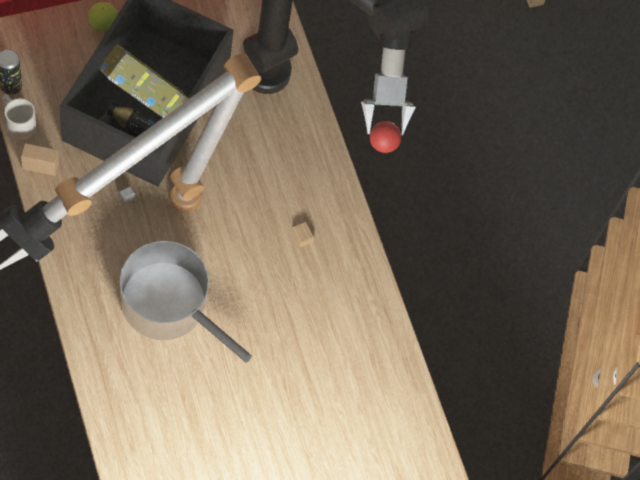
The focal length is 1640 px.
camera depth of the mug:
393 cm
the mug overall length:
9 cm
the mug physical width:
7 cm
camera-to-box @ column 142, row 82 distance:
374 cm
